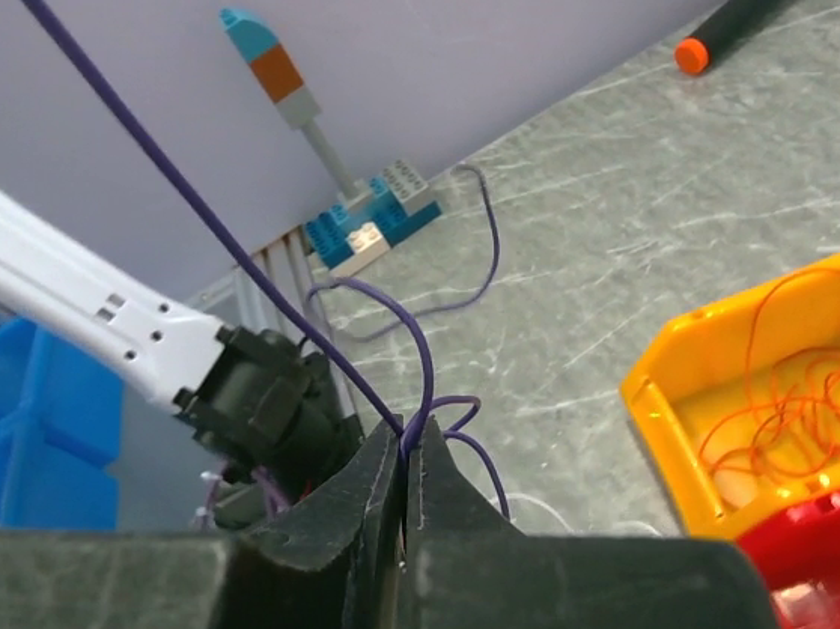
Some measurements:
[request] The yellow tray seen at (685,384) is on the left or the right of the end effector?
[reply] Right.
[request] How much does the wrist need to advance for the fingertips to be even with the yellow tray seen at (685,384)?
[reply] 0.153 meters.
